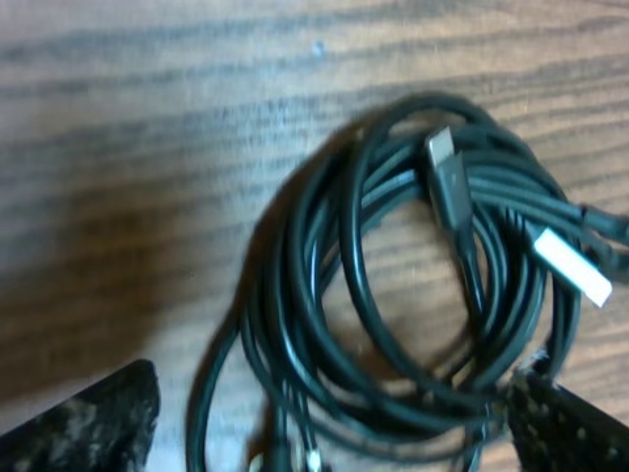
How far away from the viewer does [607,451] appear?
60mm

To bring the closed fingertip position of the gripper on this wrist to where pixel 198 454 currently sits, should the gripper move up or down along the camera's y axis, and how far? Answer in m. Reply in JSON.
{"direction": "down", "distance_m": 0.025}

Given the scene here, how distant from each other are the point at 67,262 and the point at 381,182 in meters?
0.08

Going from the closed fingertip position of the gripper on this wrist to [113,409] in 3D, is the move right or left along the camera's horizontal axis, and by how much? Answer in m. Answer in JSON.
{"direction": "left", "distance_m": 0.041}

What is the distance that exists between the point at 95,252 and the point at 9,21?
0.05 metres

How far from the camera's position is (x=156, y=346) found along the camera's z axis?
0.11 m

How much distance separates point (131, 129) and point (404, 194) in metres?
0.07

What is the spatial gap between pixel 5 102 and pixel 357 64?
0.09 metres

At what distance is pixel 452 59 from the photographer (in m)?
0.13

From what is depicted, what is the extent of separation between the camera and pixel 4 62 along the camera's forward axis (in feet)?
0.32

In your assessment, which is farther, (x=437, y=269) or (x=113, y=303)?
(x=437, y=269)

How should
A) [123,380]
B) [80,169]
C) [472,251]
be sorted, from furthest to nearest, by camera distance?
[472,251], [80,169], [123,380]

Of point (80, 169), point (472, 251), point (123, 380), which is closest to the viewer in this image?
point (123, 380)

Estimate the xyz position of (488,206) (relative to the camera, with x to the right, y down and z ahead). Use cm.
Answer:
(5.4, -0.9, 12.8)

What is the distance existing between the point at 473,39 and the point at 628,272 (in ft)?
0.30

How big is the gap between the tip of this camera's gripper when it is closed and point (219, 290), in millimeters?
42

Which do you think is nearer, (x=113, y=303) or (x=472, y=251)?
(x=113, y=303)

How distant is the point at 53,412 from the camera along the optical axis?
0.07 metres

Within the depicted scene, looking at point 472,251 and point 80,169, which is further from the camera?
point 472,251

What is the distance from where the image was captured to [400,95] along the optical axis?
0.13 m

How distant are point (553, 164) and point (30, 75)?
158 millimetres

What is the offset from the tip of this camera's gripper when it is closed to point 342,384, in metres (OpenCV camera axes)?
(0.002, 0.003, 0.009)

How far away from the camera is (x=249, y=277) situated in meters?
0.12

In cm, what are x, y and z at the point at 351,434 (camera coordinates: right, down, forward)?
(1.2, 6.2, 13.3)

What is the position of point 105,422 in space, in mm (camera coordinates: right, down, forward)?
(-36, 33, 76)

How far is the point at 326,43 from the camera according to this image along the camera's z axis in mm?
119

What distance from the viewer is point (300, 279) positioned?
0.10 meters
